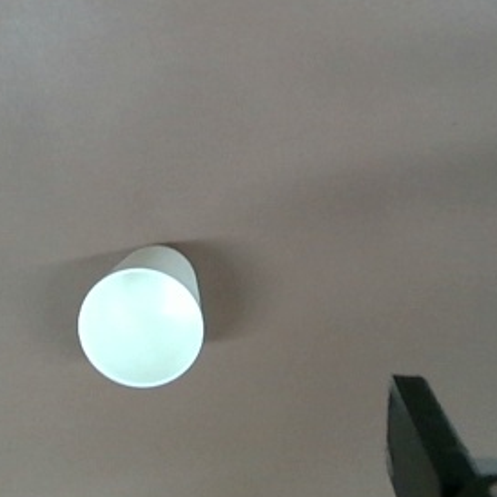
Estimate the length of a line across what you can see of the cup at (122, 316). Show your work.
Physical size ≈ 7.5 cm
Edges: (78, 316), (202, 316)
Size in pixels = 202 − 78 = 124 px
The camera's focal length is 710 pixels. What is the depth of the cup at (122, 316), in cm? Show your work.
Depth = focal length × physical size / size in pixels = 710 × 7.5 / 124 = 42.9 cm
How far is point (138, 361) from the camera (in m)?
0.428
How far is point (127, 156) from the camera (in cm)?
49.7
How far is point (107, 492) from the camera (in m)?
0.541
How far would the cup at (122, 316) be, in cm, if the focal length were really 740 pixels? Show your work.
Depth = focal length × physical size / size in pixels = 740 × 7.5 / 124 = 44.8 cm
